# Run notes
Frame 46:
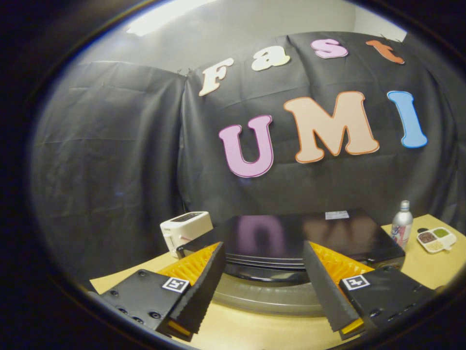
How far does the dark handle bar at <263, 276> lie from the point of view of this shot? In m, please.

About 0.146 m.

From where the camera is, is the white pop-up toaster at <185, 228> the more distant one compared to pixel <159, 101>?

Nope

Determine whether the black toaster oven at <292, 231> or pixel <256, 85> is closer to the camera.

Should be the black toaster oven at <292, 231>.

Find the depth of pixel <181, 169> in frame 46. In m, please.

Close to 0.955 m.

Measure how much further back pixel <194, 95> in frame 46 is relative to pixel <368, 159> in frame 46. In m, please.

Approximately 0.495 m.

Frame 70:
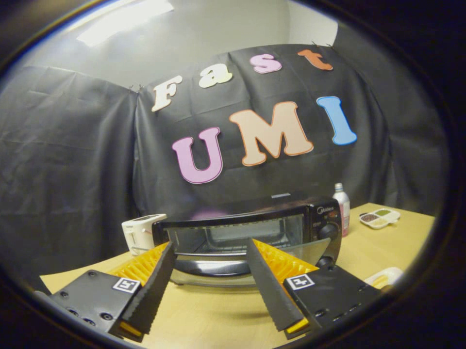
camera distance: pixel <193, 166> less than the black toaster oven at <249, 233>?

Nope

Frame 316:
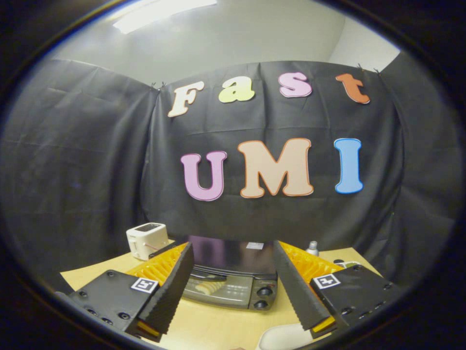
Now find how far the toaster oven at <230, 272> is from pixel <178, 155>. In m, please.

Approximately 0.854 m.

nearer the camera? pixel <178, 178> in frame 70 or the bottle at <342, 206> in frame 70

The bottle at <342, 206> in frame 70, I think.

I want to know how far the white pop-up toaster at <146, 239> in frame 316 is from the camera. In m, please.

The camera is 0.581 m from the white pop-up toaster at <146, 239> in frame 316.

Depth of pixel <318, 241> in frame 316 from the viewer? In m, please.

The depth is 0.710 m.

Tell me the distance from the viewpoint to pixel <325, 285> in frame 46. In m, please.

0.061 m from the camera.

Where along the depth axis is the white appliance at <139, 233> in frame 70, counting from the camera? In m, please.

I'd estimate 0.452 m.

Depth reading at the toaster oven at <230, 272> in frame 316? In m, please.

0.298 m.

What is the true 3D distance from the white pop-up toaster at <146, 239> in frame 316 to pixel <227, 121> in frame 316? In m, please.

Looks like 0.824 m.

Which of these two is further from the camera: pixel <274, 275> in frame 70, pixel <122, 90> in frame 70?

Pixel <122, 90> in frame 70 lies farther out.

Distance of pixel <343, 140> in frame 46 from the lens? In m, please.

Approximately 0.521 m.

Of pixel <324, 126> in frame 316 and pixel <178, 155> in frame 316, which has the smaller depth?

Pixel <324, 126> in frame 316 sits closer.

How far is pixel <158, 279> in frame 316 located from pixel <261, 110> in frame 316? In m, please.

Around 0.905 m.

